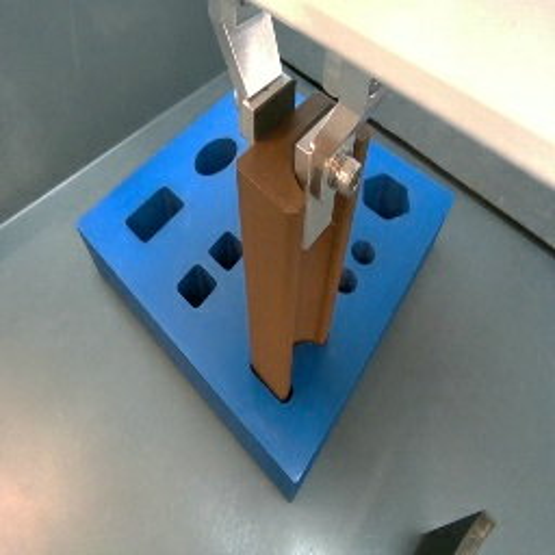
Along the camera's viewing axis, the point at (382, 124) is 41 centimetres out.
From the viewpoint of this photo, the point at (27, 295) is 30 centimetres away.
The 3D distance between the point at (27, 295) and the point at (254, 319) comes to 24 centimetres.
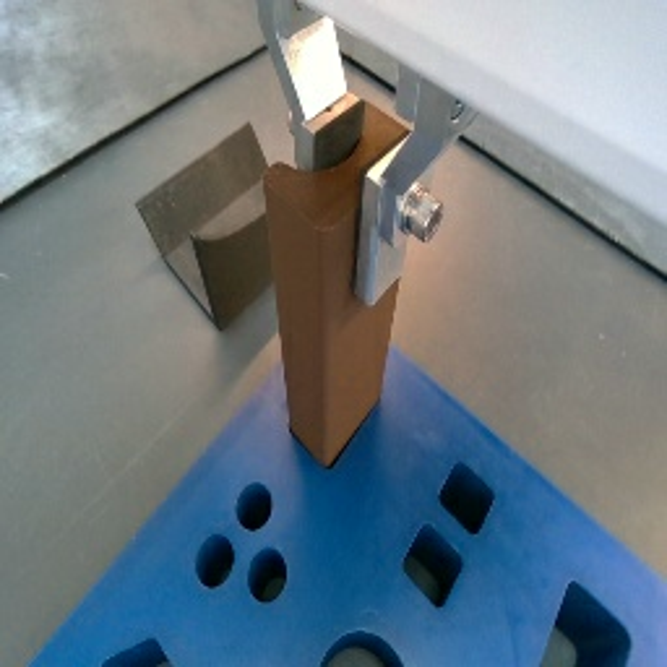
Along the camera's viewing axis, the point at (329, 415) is 19 centimetres out.
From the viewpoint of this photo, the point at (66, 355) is 31 centimetres away.
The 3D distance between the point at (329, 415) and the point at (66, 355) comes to 24 centimetres.
